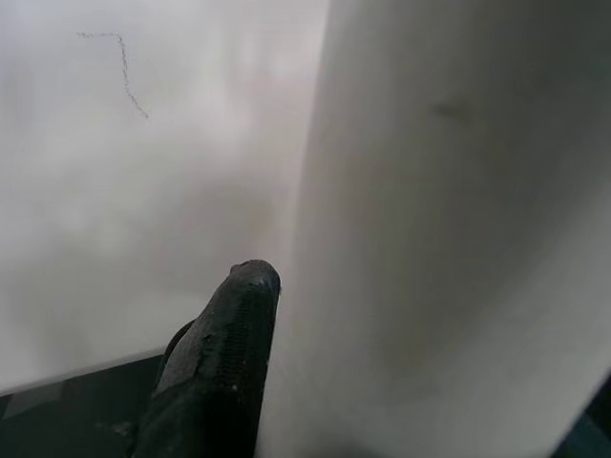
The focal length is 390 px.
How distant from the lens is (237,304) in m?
0.08
